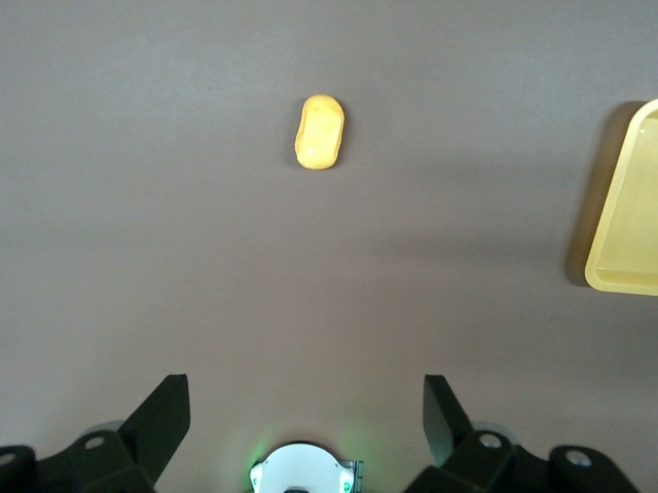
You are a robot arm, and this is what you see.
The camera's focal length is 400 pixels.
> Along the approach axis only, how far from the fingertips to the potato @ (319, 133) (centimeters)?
35.1 cm
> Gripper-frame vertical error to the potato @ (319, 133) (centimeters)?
18.0 cm up
